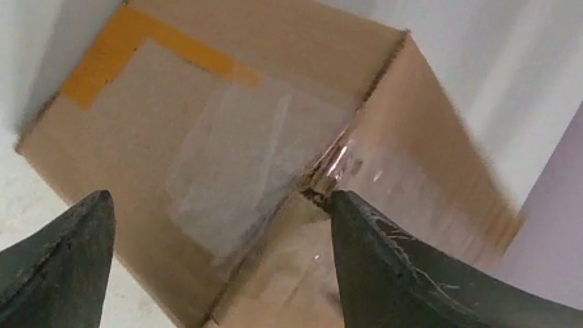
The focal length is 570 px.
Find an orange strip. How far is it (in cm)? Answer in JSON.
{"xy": [131, 26], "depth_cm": 21.1}
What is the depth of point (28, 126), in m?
0.219
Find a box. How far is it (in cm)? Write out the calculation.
Pixel: (248, 100)
Edge pixels: (136, 277), (408, 35)
Apparent size = sqrt((408 - 136)^2 + (277 - 35)^2) = 364 px
Actual size: about 10.3 cm
Depth = focal length * actual size / apparent size = 570 * 10.3 / 364 = 16.1 cm
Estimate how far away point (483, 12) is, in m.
0.412
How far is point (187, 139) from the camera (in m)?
0.175
